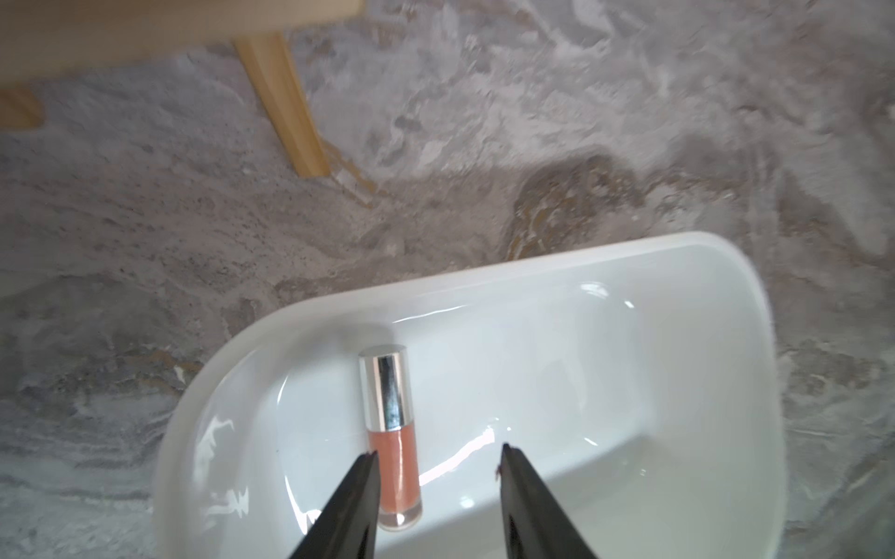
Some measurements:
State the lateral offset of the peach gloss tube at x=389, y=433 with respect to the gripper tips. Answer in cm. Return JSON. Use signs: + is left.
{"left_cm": 2.1}
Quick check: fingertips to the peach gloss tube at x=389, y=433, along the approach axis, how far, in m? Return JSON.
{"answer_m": 0.030}
